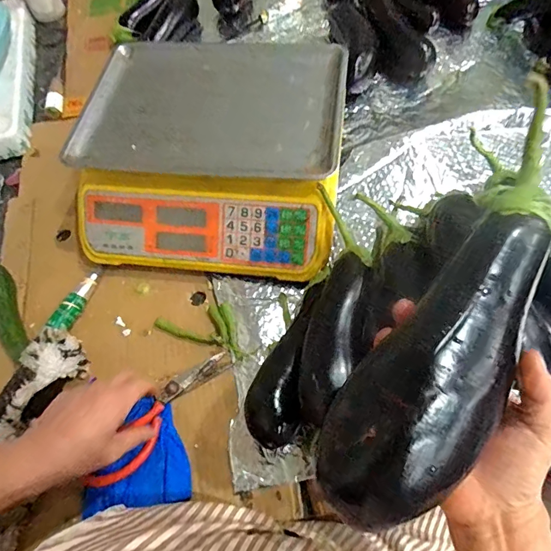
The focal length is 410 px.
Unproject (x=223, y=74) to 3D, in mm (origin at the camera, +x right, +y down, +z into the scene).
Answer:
(-73, -282, 579)

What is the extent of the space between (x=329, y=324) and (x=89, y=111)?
42.0 centimetres

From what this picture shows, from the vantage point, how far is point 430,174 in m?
0.587

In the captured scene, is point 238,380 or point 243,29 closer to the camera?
point 238,380

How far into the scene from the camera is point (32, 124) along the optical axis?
2.416 ft

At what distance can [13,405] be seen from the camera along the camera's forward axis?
16.26 inches

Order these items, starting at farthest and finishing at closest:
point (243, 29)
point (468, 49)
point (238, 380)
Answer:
point (243, 29)
point (468, 49)
point (238, 380)

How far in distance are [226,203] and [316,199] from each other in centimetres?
11.0

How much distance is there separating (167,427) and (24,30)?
2.947 ft

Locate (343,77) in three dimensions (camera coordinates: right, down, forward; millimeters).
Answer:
(88, -257, 536)

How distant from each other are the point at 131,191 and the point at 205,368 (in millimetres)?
242

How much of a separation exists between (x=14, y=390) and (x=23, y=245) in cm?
25.5

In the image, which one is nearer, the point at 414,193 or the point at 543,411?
the point at 543,411

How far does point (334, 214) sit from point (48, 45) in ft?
2.598

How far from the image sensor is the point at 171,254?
53.2 cm

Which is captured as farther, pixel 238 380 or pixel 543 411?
pixel 238 380

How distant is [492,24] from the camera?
0.780 metres

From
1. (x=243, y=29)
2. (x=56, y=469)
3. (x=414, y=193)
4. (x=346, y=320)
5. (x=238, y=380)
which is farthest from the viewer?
(x=243, y=29)

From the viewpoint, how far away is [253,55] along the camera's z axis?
0.579 metres

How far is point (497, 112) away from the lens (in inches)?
24.93

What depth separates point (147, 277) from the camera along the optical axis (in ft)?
1.811

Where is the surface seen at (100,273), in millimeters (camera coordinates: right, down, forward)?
(-236, -3, 555)

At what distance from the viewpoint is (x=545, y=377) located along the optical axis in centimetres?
22.6
